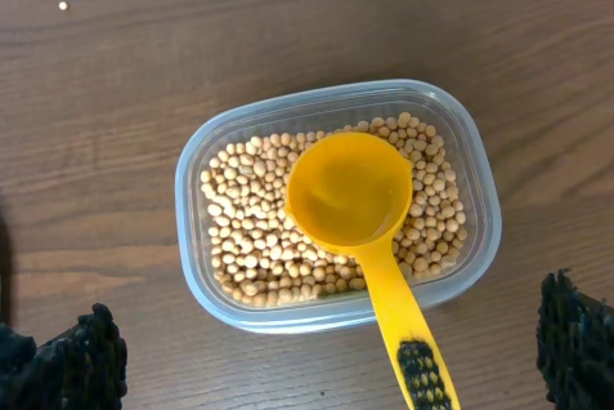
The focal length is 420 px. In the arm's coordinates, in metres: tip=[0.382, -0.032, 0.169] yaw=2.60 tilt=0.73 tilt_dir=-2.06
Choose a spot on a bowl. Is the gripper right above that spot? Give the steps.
Bowl: pixel (326, 110)
Spot straight below the gripper: (327, 327)
Offset right in the image: about 0.000 m
Offset up in the image: about 0.113 m
Image right, in the arm's axes = (cos(yaw), sin(yaw)) = (cos(2.60), sin(2.60)) = (-0.857, 0.516)
Image up, in the arm's axes = (-sin(yaw), cos(yaw)) = (-0.516, -0.857)
Move = offset right * image right + offset up * image up = 0.000 * (-0.857, 0.516) + 0.113 * (-0.516, -0.857) = (-0.058, -0.097) m
Goal = tip + move = (0.382, -0.032) + (-0.058, -0.097) = (0.324, -0.129) m
Length of the move = sqrt((-0.058)^2 + (-0.097)^2) = 0.113 m
Lined up (within 0.02 m)? 0.113 >= 0.02, so no
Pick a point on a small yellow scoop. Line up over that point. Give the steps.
Small yellow scoop: pixel (349, 185)
Spot straight below the gripper: (327, 327)
Offset right in the image: about 0.013 m
Offset up in the image: about 0.075 m
Image right, in the arm's axes = (cos(yaw), sin(yaw)) = (cos(2.60), sin(2.60)) = (-0.857, 0.516)
Image up, in the arm's axes = (-sin(yaw), cos(yaw)) = (-0.516, -0.857)
Move = offset right * image right + offset up * image up = 0.013 * (-0.857, 0.516) + 0.075 * (-0.516, -0.857) = (-0.050, -0.058) m
Goal = tip + move = (0.382, -0.032) + (-0.050, -0.058) = (0.332, -0.090) m
Length of the move = sqrt((-0.050)^2 + (-0.058)^2) = 0.077 m
Lined up before moving (within 0.02 m)? 0.077 >= 0.02, so no
